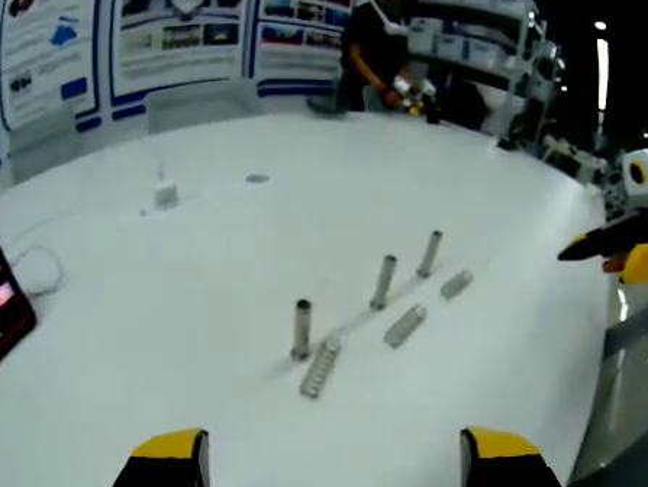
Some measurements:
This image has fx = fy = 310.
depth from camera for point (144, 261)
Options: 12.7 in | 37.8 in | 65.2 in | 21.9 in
12.7 in

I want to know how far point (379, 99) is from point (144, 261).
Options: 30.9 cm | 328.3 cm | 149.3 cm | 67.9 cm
149.3 cm

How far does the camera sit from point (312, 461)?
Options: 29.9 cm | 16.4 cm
16.4 cm

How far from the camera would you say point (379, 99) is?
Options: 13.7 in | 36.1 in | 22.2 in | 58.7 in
58.7 in

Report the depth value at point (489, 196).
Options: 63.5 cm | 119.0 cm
63.5 cm

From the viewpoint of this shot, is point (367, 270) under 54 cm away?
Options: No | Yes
Yes

